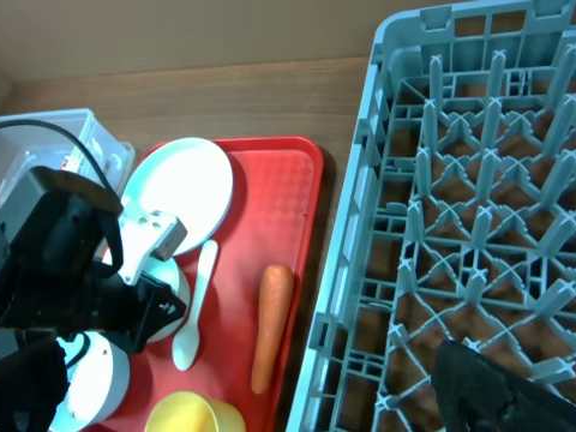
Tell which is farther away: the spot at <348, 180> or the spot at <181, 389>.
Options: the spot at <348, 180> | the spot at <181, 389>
the spot at <181, 389>
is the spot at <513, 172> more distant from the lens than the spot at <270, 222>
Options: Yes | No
No
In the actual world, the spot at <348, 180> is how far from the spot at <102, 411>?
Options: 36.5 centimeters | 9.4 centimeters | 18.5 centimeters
36.5 centimeters
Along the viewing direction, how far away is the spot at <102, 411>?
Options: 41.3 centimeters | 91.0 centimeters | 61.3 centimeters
41.3 centimeters
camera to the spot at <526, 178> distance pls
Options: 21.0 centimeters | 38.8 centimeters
38.8 centimeters
